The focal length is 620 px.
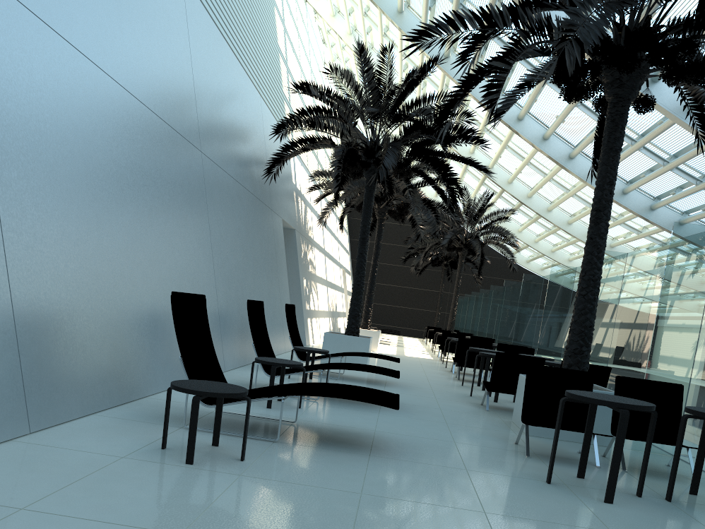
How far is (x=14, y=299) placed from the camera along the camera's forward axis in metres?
4.44

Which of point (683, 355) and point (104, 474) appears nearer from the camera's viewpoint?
point (104, 474)

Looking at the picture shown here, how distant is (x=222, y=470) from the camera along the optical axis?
403 centimetres

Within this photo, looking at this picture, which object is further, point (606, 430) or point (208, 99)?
point (208, 99)

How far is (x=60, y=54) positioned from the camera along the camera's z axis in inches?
226

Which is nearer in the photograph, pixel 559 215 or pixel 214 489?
pixel 214 489

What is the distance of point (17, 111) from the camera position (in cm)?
492

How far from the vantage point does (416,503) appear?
3814 mm

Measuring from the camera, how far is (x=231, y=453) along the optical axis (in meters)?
4.49

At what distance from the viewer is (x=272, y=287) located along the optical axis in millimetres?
13628

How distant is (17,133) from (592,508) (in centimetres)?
509

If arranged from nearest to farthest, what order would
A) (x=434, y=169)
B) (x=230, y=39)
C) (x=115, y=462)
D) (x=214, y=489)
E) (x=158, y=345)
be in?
(x=214, y=489), (x=115, y=462), (x=158, y=345), (x=230, y=39), (x=434, y=169)

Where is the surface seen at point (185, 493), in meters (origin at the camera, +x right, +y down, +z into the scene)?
(-0.99, 1.33, 3.45)

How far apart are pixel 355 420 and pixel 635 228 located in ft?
60.8

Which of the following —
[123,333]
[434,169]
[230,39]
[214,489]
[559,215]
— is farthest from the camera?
[559,215]

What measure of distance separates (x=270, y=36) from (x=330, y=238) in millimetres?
11397

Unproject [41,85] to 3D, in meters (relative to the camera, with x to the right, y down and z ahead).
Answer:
(-2.52, -1.42, 5.34)

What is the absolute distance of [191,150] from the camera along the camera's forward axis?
358 inches

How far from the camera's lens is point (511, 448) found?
20.0ft

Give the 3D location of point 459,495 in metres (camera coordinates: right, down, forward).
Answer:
(0.76, 1.62, 4.14)

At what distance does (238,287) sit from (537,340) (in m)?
7.93

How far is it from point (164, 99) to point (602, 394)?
633 cm

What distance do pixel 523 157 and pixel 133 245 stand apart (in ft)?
60.1
